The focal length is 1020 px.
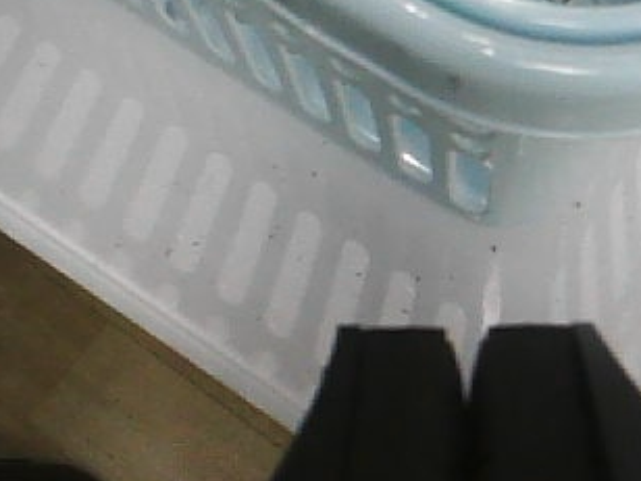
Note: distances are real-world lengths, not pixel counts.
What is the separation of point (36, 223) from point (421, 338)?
26.9 centimetres

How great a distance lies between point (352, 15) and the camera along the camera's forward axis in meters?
0.167

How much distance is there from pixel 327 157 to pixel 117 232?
73 mm

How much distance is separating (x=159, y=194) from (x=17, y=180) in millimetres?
48

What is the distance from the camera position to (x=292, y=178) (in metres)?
0.355

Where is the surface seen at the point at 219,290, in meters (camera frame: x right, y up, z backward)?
(-0.032, -0.016, -0.345)

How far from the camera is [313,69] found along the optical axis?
1.011 feet

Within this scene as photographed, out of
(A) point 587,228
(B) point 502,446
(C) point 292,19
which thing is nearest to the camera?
(B) point 502,446

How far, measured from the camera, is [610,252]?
0.339 meters

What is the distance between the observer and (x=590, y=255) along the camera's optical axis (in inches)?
13.35

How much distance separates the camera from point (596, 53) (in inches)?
6.17

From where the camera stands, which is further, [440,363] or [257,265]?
[257,265]

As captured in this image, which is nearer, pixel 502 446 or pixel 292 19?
pixel 502 446

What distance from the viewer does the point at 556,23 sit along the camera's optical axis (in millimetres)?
158

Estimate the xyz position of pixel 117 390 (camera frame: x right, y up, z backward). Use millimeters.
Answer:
(-168, -124, -916)

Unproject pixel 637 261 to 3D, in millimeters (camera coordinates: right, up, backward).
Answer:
(106, -8, -337)

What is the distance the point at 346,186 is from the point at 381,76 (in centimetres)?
17.3

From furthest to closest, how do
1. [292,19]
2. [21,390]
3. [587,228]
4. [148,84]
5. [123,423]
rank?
1. [21,390]
2. [123,423]
3. [148,84]
4. [587,228]
5. [292,19]

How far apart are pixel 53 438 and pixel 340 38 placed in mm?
880

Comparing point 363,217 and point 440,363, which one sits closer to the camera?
point 440,363

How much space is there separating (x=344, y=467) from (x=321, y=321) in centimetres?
25.1

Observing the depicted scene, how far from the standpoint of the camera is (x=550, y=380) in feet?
0.333

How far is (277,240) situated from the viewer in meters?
0.349
